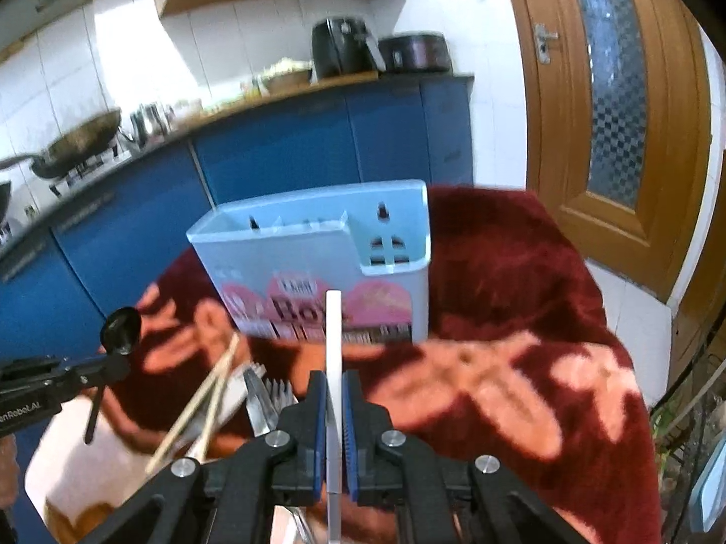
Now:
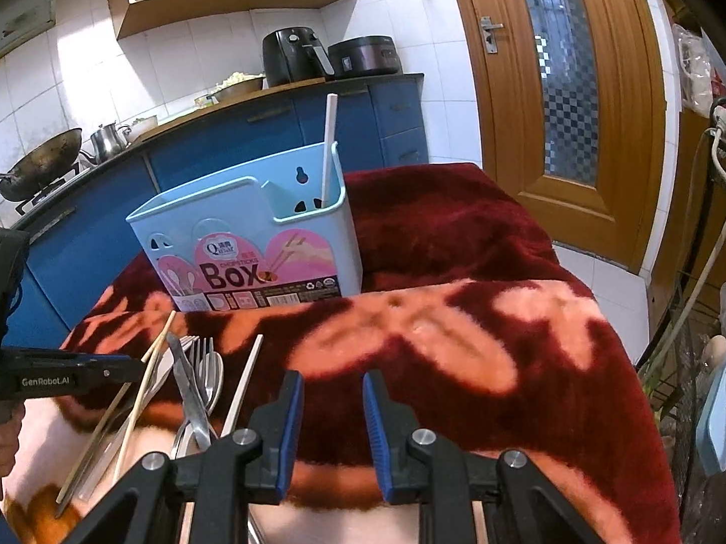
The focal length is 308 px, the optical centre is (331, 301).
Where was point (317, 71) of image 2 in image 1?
[367, 65]
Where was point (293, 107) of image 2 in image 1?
[344, 102]
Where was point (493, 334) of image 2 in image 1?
[546, 401]
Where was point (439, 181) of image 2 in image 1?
[502, 213]
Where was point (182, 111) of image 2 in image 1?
[228, 97]
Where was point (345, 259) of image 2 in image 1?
[421, 309]
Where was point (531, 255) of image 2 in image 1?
[584, 313]
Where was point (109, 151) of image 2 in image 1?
[150, 133]
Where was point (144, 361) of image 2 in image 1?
[205, 387]
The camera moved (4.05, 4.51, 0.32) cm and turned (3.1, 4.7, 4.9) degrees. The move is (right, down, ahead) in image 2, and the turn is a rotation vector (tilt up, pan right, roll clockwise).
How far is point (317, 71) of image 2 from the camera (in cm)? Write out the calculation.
Same point in image 1: (367, 65)
Lens distortion: too large to triangulate
Estimated depth ≈ 95.6 cm
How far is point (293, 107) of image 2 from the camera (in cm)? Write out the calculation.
Same point in image 1: (344, 102)
Lens distortion: too large to triangulate
Estimated depth ≈ 79.5 cm
